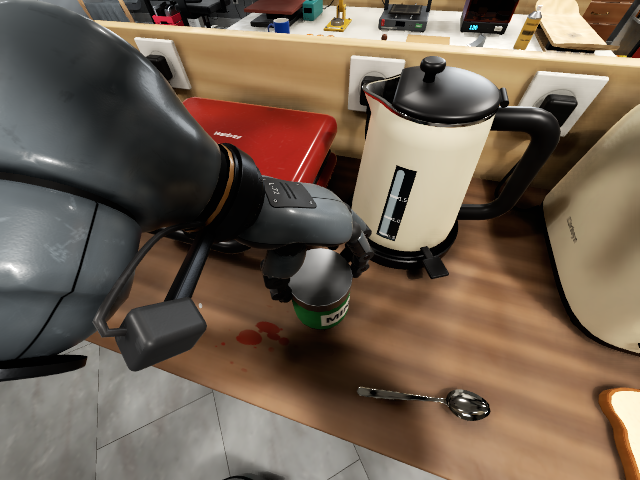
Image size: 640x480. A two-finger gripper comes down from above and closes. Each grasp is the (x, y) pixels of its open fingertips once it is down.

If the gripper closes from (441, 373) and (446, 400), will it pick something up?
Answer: No

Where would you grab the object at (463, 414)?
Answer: [[429, 386], [432, 415]]

